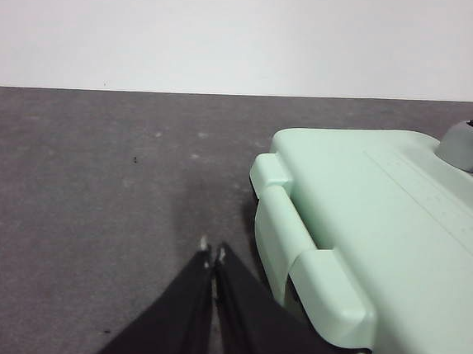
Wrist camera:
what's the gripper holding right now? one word Nothing
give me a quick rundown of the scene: A dark, slightly speckled flat surface fills most of the view, with a plain white area behind it. On the right is a pale mint-green object with rounded edges and a grey rounded part on top, cut off by the frame. Dark, blurry gripper tips poke in at the bottom.
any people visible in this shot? No, nobody in view.
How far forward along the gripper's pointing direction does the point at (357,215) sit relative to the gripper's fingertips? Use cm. That'd be 10.6 centimetres.
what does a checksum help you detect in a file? Corruption or changed data
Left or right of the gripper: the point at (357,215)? The answer is right.
